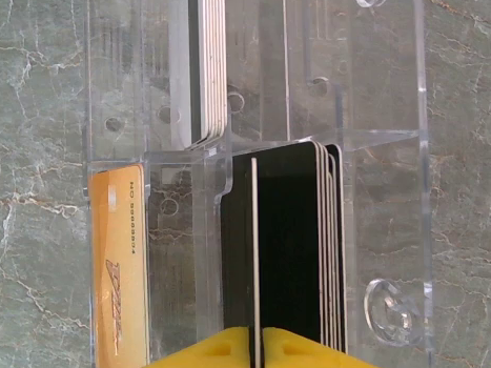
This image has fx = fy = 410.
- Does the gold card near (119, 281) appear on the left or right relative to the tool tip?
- Left.
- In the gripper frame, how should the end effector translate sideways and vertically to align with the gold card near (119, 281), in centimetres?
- Left: 5.1 centimetres, then down: 2.1 centimetres.
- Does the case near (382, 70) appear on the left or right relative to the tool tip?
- Right.
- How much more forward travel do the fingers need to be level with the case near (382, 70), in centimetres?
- 14.2 centimetres.
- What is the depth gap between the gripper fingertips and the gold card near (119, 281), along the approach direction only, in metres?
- 0.051 metres.
